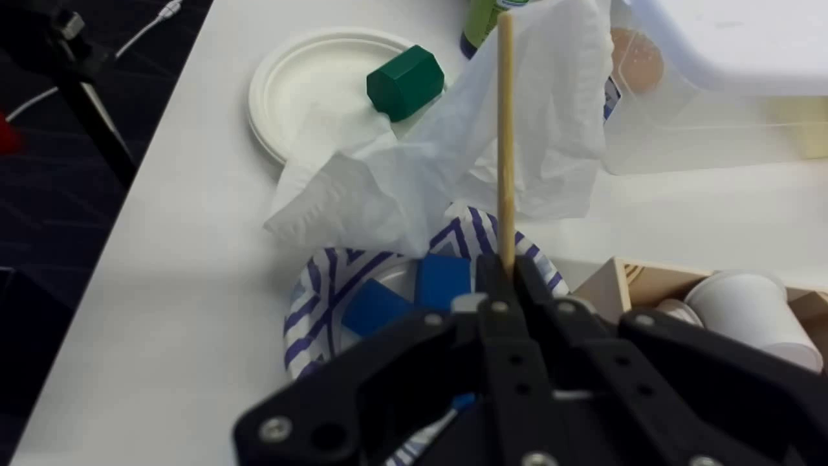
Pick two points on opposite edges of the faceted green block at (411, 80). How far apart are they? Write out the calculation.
Actual span ~ 5.5 cm
Endpoints: (373, 105), (438, 63)
Span in the image = sqrt((438 - 373)**2 + (105 - 63)**2) = 77 px
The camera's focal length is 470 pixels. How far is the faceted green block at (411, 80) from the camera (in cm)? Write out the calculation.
Distance from the camera = focal length * actual span / span in the image = 470 * 5.5 / 77 = 33.6 cm
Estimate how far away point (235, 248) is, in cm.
27.8
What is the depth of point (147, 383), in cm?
23.5
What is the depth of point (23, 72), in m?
1.254
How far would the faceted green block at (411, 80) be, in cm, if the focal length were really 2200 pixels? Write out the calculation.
Distance from the camera = focal length * actual span / span in the image = 2200 * 5.5 / 77 = 157.1 cm
